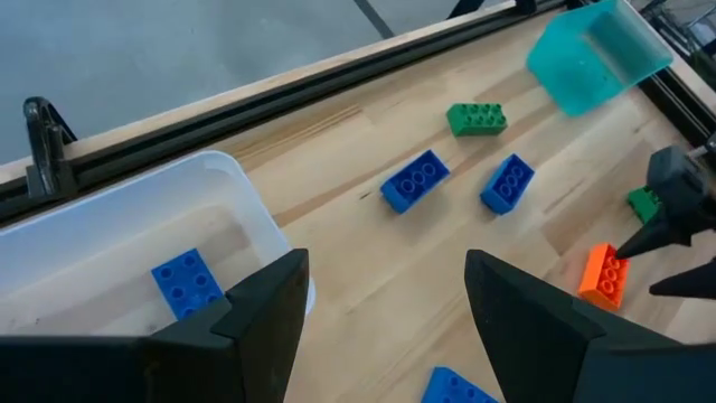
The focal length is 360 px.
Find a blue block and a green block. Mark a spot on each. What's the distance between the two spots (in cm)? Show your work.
Blue block: pixel (408, 185), depth ~ 34.0 cm
Green block: pixel (476, 119), depth ~ 40.7 cm
Offset in the image plane ~ 11.5 cm
Depth offset = 40.7 - 34.0 = 6.7 cm
Straight-line distance = sqrt(offset in the image plane**2 + depth offset**2) = sqrt(11.5**2 + 6.7**2) = 13.3 cm
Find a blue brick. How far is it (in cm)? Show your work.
Pixel: (500, 195)
Edges: (494, 175), (522, 194)
Span in pixels = sqrt((522 - 494)**2 + (194 - 175)**2) = 34 px
Physical span ~ 3.6 cm
Depth = focal length * physical span / span in pixels = 360 * 3.6 / 34 = 38.1 cm
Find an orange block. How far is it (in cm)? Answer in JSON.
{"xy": [605, 272], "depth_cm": 37.0}
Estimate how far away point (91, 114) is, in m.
1.151
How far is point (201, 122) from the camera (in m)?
0.310
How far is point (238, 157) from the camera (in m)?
0.321
